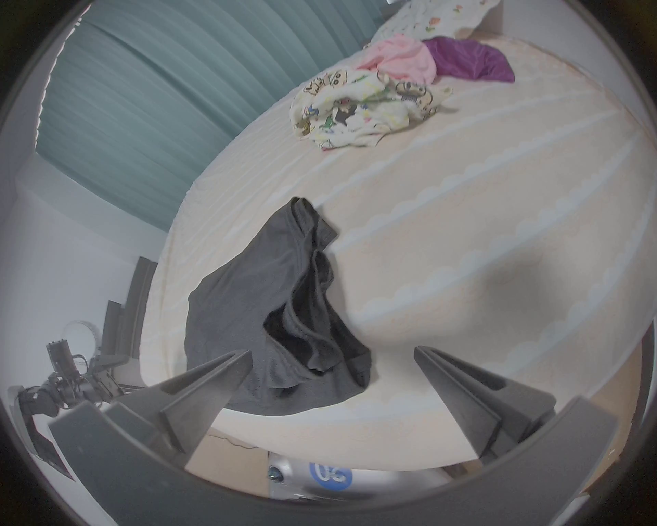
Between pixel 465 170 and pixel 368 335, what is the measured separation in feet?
0.607

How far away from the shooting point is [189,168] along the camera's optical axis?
1.351 meters

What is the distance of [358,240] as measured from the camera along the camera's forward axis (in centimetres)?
17.5

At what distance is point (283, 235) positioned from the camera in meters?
0.209

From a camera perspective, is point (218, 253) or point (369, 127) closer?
point (369, 127)

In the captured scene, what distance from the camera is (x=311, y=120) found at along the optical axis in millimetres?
303

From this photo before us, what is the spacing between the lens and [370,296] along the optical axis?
14.8 cm

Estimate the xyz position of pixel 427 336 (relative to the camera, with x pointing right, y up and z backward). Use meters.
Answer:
(0.072, -0.053, -0.113)

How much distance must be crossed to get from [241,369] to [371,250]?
13.9 cm

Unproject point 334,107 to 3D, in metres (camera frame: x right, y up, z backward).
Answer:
(0.010, 0.259, -0.234)

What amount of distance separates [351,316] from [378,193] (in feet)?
0.433

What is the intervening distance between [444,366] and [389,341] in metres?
0.065

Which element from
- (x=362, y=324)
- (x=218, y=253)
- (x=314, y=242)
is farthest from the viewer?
(x=218, y=253)

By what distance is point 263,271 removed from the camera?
20.4 centimetres

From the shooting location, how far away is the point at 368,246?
0.548 feet

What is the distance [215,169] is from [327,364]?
1110mm

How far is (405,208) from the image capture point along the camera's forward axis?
16.0 centimetres

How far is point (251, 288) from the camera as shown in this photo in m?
0.206

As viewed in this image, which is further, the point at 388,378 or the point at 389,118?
the point at 389,118

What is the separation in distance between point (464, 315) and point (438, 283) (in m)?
0.031

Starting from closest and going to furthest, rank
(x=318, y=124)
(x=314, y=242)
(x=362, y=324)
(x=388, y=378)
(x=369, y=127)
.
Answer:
(x=388, y=378)
(x=362, y=324)
(x=314, y=242)
(x=369, y=127)
(x=318, y=124)

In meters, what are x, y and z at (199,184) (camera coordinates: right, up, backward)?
(-0.826, 0.508, -0.928)

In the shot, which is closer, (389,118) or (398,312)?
(398,312)
